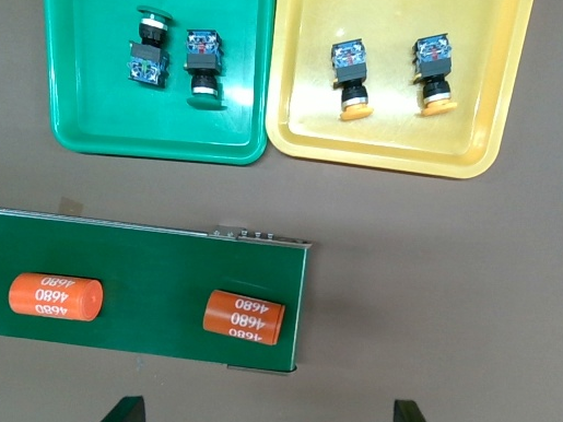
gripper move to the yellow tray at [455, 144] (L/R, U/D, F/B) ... 19.7cm to the right, 15.2cm up, 35.4cm forward
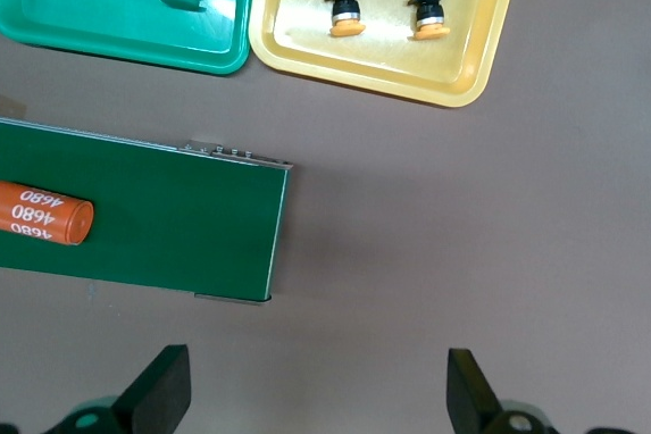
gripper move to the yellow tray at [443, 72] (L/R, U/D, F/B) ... 12.1cm to the right, 16.6cm up, 36.7cm forward
